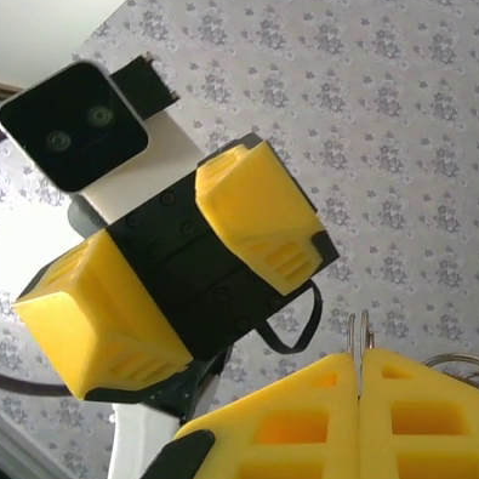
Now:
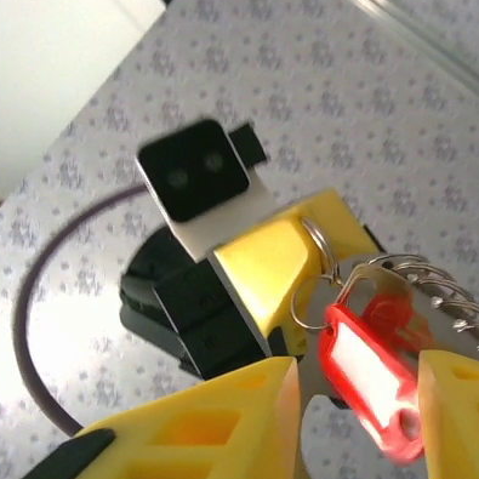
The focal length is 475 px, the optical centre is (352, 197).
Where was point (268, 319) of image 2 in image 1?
moved
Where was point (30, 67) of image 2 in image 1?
out of view
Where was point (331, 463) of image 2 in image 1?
hidden
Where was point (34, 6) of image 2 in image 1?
out of view
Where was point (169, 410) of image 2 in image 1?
on the gripper
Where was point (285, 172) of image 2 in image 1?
[326, 110]
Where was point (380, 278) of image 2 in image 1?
moved
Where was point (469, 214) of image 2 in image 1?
out of view
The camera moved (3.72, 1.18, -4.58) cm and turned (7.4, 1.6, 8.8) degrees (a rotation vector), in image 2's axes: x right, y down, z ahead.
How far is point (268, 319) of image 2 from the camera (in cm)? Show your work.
In image 1: it moved, so can't triangulate
Depth ≈ 15.3 cm
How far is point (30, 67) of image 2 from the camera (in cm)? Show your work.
In image 1: out of view, so can't triangulate
Depth ≈ 215.5 cm
